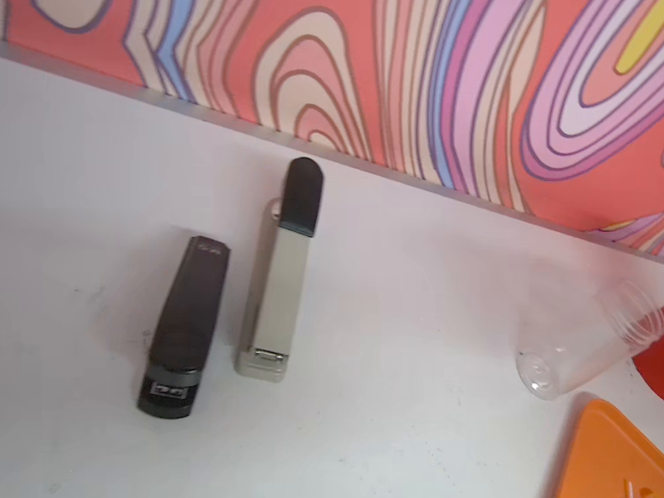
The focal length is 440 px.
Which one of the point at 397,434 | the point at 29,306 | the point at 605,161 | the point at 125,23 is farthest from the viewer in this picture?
the point at 605,161

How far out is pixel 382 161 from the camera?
50.8 centimetres

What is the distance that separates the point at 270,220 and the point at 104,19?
19.4cm

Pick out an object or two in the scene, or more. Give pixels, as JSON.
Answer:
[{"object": "jar", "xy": [579, 354]}]

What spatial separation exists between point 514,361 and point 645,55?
1.074 ft

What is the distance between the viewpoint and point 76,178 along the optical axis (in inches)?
13.34

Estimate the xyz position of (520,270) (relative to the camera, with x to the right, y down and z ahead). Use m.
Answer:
(0.214, 0.022, 0.477)

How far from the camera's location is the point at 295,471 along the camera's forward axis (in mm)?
268

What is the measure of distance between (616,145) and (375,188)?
312mm

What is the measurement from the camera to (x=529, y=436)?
1.138ft

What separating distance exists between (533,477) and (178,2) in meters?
0.449

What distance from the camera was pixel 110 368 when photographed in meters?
0.270

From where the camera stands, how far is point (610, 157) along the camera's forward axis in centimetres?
52.7

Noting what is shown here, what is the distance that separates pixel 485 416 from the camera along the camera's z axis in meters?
0.342

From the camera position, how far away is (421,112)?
47.0 centimetres

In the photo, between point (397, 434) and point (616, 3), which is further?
point (616, 3)

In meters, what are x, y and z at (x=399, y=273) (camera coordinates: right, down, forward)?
(0.063, 0.022, 0.401)

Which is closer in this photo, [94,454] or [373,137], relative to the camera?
[94,454]
